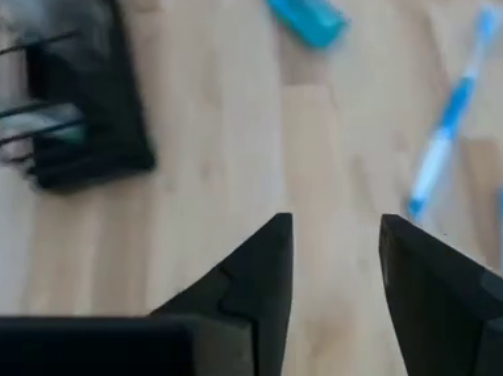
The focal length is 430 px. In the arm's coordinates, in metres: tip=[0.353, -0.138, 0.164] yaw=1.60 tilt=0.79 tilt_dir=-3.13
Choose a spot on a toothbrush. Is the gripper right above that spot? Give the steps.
Toothbrush: at (490, 17)
Spot straight below the gripper: (310, 304)
Error right in the image ~ 0.153 m
Error up in the image ~ 0.226 m
Image right, in the arm's axes = (cos(yaw), sin(yaw)) = (cos(1.60), sin(1.60)) = (-0.029, 1.000)
Image up, in the arm's axes = (-sin(yaw), cos(yaw)) = (-1.000, -0.029)
Move = error right * image right + error up * image up = 0.153 * (-0.029, 1.000) + 0.226 * (-1.000, -0.029) = (-0.230, 0.146) m
Goal = tip + move = (0.353, -0.138) + (-0.230, 0.146) = (0.123, 0.008) m
Length of the move = sqrt((-0.230)**2 + 0.146**2) = 0.272 m
Lined up (within 0.02 m)? 0.272 >= 0.02, so no
